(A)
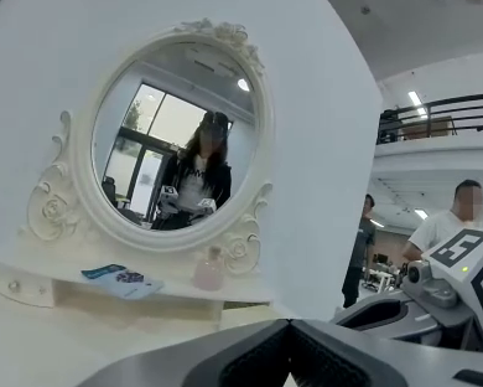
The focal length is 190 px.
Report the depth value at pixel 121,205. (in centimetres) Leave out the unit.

48.4

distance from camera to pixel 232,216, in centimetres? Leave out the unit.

54.8

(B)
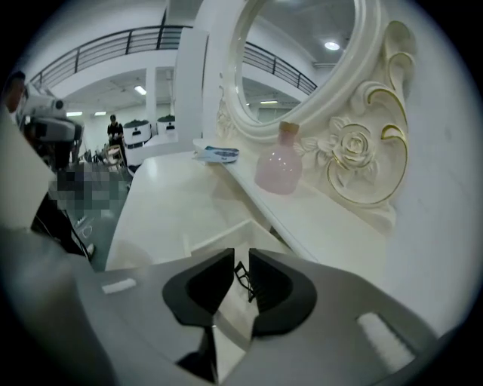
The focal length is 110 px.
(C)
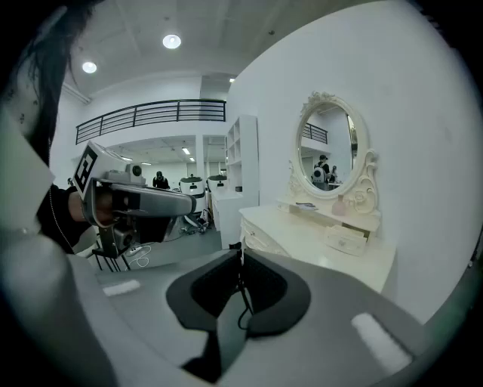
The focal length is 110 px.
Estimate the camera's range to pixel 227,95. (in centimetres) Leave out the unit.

306.8

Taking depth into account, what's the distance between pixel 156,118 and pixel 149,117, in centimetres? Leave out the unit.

26.7

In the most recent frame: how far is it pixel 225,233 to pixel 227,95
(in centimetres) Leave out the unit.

404.3

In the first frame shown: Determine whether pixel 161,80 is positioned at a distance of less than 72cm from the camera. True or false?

True

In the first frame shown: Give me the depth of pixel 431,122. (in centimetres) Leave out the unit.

203.4

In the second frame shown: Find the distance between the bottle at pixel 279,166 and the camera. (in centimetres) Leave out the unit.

16.3

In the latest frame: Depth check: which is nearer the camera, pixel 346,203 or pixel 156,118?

pixel 346,203

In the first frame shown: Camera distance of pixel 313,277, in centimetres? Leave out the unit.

70.4

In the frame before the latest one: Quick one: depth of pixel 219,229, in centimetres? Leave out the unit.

22.0

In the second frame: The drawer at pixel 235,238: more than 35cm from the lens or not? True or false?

False

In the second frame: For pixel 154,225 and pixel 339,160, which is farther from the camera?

pixel 154,225

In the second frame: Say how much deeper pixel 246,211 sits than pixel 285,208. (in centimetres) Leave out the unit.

11.4

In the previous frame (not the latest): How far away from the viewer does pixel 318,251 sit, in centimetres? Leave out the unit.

10.1

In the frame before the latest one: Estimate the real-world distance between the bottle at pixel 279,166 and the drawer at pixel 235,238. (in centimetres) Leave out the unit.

12.2

